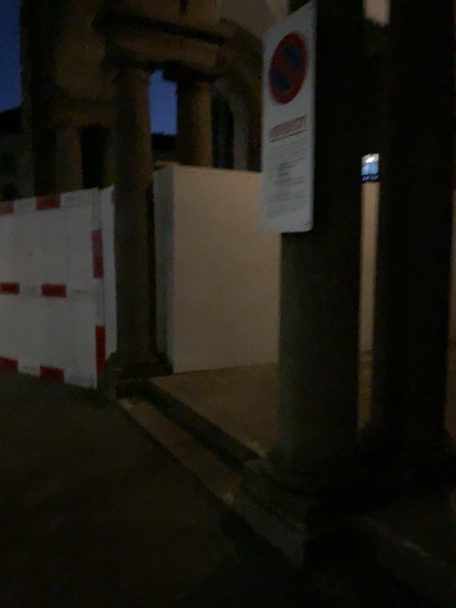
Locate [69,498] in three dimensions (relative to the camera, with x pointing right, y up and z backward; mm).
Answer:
(-950, -1209, -3039)

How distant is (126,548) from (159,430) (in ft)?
5.23

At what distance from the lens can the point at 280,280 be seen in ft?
8.37

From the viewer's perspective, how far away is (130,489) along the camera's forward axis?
313 centimetres

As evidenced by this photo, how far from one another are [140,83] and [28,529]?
4044 mm

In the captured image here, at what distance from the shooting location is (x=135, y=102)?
4926 millimetres

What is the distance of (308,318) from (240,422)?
1611mm

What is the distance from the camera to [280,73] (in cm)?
243

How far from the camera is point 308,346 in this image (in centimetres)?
245

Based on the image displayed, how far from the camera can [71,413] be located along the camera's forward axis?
458cm

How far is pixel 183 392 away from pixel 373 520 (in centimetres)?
255

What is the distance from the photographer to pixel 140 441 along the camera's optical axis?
3877 millimetres

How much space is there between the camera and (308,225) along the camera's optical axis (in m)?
2.38

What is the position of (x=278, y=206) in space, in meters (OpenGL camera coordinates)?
(0.25, 0.44, -2.47)

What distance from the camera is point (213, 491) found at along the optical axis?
307cm

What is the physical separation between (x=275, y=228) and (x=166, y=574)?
5.57ft

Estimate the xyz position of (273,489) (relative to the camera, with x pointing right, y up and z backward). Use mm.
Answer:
(235, -980, -2584)

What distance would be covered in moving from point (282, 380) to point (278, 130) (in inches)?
48.9
